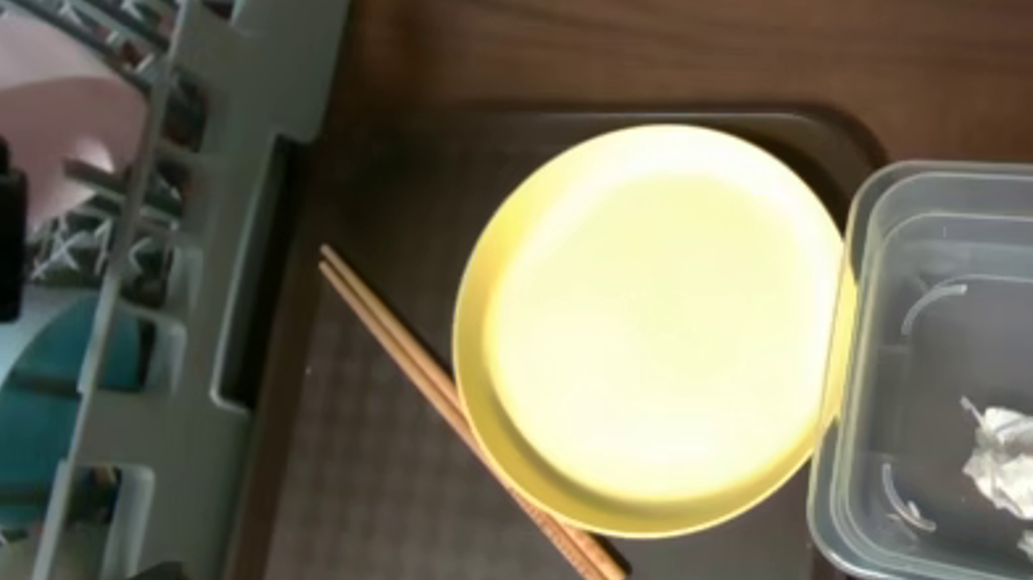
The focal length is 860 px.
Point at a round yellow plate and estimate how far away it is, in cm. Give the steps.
Position in the image: (644, 309)
Endpoints: (612, 534), (672, 127)
Span in pixels = sqrt((672 - 612)^2 + (534 - 127)^2) = 411 px
Real span: about 18.8 cm
Depth = focal length * real span / span in pixels = 860 * 18.8 / 411 = 39.3 cm
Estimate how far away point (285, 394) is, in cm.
45.1
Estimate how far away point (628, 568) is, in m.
0.377
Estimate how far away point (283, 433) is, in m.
0.447
